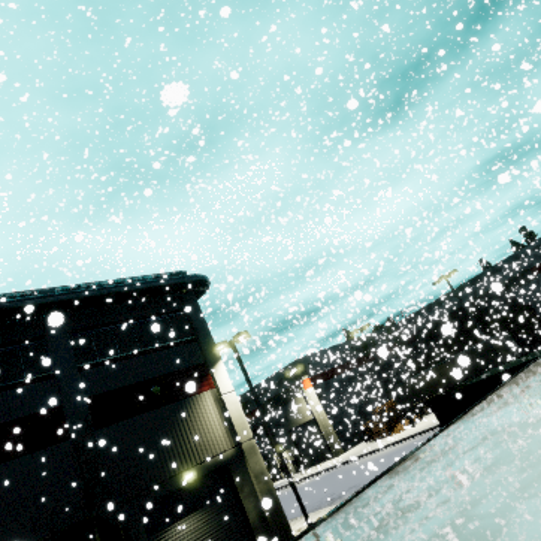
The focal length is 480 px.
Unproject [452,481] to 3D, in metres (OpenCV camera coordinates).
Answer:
(1.14, 1.32, 3.38)

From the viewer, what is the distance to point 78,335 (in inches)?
921

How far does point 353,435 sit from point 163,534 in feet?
130

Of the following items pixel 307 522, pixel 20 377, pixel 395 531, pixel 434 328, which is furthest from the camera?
pixel 434 328

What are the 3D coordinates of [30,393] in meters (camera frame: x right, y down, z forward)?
(-10.34, 5.12, 20.79)

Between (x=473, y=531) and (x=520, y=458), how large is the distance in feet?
3.16

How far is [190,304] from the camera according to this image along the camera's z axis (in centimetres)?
2821

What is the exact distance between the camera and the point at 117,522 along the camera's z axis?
20.5 metres

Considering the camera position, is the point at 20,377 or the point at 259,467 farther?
the point at 259,467

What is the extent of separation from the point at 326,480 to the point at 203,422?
22.4 m

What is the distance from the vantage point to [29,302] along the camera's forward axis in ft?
69.4

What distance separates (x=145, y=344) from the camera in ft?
83.7

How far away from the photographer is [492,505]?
257cm

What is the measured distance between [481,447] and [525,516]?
1.78m

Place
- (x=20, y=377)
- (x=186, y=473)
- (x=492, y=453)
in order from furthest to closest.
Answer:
(x=186, y=473)
(x=20, y=377)
(x=492, y=453)

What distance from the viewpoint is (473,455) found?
3833mm

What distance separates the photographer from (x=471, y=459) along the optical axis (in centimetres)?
372

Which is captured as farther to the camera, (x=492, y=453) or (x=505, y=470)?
(x=492, y=453)

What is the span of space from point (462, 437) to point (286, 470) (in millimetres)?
22657

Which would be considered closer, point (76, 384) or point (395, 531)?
point (395, 531)

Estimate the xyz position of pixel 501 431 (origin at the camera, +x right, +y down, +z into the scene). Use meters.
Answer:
(1.82, 1.23, 4.17)

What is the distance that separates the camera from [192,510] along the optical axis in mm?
23229

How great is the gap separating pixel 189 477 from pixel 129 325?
7.79 meters
